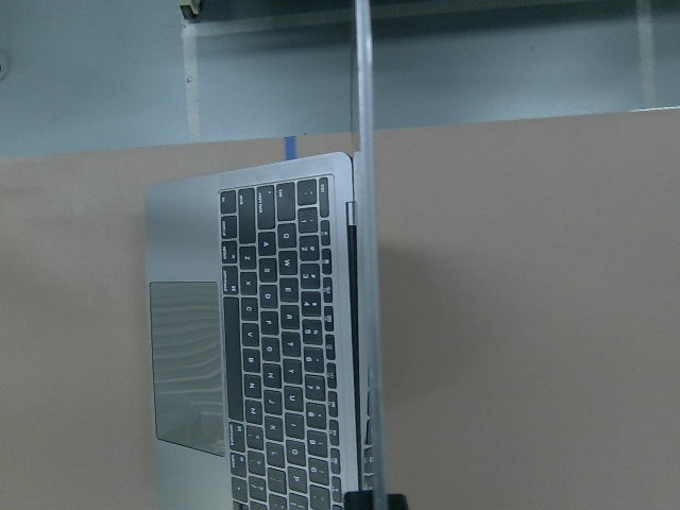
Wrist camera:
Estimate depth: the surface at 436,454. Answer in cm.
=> 44.8 cm
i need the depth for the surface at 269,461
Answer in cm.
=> 36.4 cm
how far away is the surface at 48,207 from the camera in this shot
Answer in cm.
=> 45.4 cm
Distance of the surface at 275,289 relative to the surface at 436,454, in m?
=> 0.225 m
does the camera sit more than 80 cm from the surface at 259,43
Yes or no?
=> Yes
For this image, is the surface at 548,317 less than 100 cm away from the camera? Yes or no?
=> Yes
